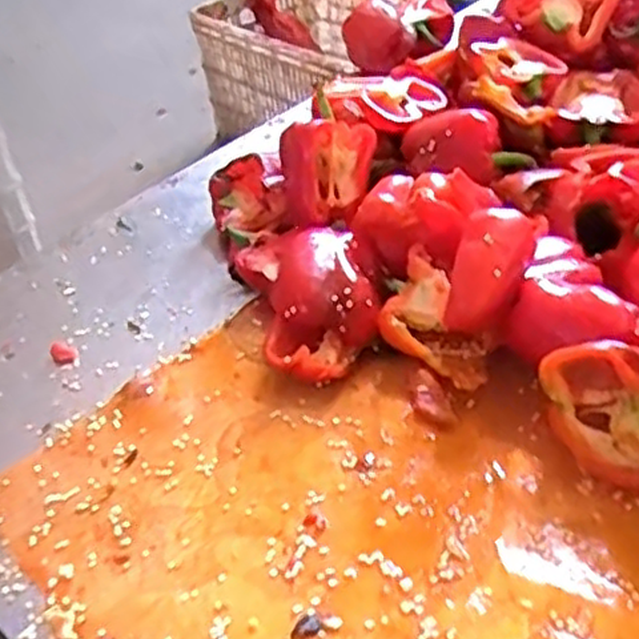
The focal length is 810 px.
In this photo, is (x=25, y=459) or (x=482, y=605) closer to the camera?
(x=482, y=605)

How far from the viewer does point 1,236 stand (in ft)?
4.207

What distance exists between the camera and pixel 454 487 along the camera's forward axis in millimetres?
521

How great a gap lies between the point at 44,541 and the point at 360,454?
0.208 meters

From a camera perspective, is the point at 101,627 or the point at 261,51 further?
the point at 261,51

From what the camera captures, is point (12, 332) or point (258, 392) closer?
point (258, 392)

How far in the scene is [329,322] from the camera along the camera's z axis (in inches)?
24.12

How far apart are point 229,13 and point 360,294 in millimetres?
1373

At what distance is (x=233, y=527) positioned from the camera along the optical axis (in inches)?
20.16

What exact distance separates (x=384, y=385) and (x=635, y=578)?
0.680 ft

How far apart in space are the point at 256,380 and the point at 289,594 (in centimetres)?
18.2

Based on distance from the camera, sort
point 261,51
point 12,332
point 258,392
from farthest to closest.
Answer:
point 261,51 → point 12,332 → point 258,392

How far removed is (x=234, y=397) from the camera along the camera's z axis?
1.973ft

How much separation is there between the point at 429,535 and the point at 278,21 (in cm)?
144.5

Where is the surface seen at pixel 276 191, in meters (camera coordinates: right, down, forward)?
(-0.040, -0.120, 0.754)

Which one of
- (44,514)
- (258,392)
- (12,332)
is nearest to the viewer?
(44,514)

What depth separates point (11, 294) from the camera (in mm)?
716

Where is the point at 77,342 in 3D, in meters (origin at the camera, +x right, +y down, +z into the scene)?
(-0.197, 0.019, 0.659)

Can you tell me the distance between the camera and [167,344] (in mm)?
656

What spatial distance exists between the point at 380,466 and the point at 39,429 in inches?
9.75

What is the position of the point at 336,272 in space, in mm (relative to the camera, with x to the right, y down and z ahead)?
(13, -36, 624)

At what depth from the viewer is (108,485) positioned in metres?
0.541

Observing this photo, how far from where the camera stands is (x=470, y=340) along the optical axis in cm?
58.9
